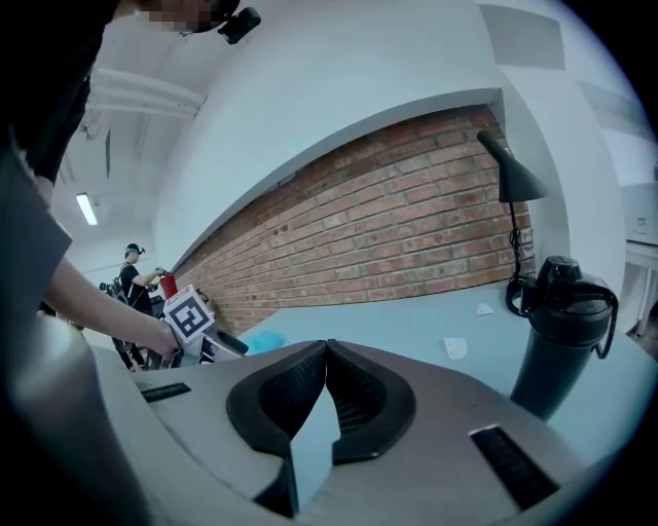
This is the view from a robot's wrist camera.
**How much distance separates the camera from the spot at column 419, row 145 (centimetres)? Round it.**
Estimated at 44 centimetres.

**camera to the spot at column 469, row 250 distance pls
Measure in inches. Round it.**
It's 17 inches away.

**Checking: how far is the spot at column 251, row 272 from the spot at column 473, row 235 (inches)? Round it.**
Roughly 46 inches.

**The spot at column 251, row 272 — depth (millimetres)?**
975 millimetres.

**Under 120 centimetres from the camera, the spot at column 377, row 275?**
Yes.

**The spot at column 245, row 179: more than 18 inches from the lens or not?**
Yes.

